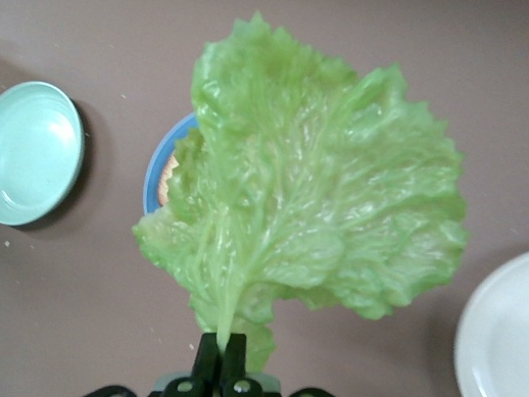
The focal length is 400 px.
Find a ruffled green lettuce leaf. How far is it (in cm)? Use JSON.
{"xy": [310, 214], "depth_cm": 13.1}
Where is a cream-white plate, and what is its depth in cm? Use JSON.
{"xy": [525, 347], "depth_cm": 33.2}
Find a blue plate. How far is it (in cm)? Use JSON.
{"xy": [158, 167], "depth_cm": 45.2}
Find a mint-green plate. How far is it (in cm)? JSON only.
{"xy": [26, 152], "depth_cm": 54.3}
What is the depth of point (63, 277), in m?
0.504
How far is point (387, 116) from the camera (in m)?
0.126
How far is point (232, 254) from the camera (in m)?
0.136
